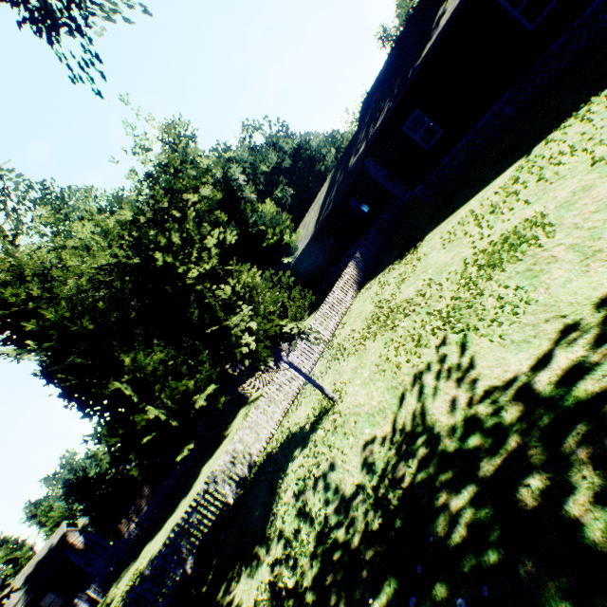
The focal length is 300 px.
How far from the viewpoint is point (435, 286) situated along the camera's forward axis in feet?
26.9

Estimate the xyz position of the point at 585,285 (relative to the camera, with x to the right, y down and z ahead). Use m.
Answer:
(3.90, -0.24, 4.20)

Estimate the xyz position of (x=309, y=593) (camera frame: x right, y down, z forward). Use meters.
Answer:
(0.10, 4.75, 4.97)

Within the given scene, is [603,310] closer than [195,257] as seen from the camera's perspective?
Yes

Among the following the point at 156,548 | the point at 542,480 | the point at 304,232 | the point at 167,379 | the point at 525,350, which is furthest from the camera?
the point at 304,232

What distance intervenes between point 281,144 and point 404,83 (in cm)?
3113

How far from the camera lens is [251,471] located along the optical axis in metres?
11.4

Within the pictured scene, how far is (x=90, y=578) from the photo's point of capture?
2603cm

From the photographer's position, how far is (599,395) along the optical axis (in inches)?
121

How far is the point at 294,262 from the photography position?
30.2m

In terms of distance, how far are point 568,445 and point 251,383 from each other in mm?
22056

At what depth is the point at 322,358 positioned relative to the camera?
1364cm

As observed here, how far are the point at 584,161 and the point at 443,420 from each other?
19.3ft

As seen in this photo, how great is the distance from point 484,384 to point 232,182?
29319 mm

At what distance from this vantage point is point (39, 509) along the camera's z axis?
4131 cm

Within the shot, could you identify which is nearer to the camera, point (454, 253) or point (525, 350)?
point (525, 350)

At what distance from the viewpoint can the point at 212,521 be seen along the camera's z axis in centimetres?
1023

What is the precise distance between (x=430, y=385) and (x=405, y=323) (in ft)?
9.45

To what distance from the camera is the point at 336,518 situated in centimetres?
572

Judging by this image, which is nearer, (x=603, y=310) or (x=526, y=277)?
(x=603, y=310)

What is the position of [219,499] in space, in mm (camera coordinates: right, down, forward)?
(-2917, 6806, 10547)

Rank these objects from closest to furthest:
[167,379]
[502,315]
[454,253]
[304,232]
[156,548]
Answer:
[502,315] → [454,253] → [156,548] → [167,379] → [304,232]

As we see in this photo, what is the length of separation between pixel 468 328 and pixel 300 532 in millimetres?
5462
